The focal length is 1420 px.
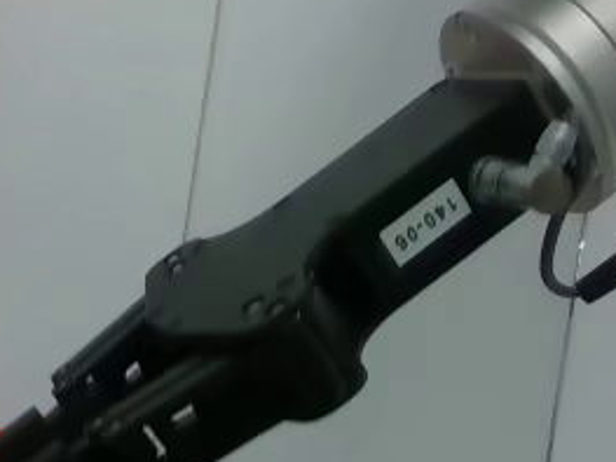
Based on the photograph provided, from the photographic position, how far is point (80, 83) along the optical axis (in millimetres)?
580

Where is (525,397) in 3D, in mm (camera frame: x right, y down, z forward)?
(141, 109, 938)

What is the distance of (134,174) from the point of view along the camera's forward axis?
610mm

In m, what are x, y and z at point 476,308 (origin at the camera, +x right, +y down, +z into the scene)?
(0.102, 0.047, 0.874)

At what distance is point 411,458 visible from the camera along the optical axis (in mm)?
820

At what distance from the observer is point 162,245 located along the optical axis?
2.056ft

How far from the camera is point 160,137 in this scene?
0.622m

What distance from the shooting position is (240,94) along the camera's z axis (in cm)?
66.8

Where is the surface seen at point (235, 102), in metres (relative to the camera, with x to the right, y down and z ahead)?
(-0.034, -0.059, 0.665)

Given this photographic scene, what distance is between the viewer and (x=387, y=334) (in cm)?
79.0

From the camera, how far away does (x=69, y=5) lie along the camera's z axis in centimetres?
57.2

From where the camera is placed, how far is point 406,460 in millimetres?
815
